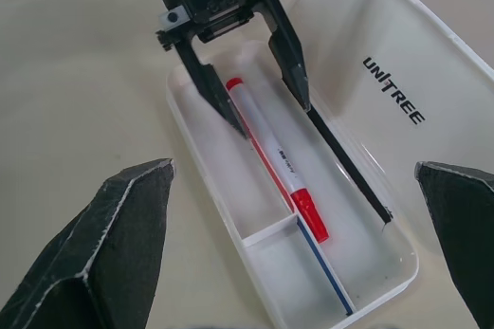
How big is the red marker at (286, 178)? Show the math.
Real span: about 12.3 cm
Endpoints: (229, 80), (323, 241)
Apparent span = sqrt((323 - 229)^2 + (241 - 80)^2) = 186 px
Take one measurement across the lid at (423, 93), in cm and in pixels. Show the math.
Real span: about 8.2 cm
Endpoints: (367, 153), (468, 47)
Apparent span = sqrt((468 - 367)^2 + (153 - 47)^2) = 146 px
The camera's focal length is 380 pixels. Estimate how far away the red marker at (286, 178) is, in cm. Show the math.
Depth = focal length * real span / apparent span = 380 * 12.3 / 186 = 25.1 cm
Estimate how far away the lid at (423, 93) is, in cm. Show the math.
Depth = focal length * real span / apparent span = 380 * 8.2 / 146 = 21.3 cm
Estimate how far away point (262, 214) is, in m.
0.226
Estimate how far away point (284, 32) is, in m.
0.232
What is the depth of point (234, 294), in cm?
20.4
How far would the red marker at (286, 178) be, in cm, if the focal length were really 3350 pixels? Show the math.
Depth = focal length * real span / apparent span = 3350 * 12.3 / 186 = 221.5 cm
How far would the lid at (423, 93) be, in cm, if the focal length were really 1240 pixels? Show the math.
Depth = focal length * real span / apparent span = 1240 * 8.2 / 146 = 69.6 cm
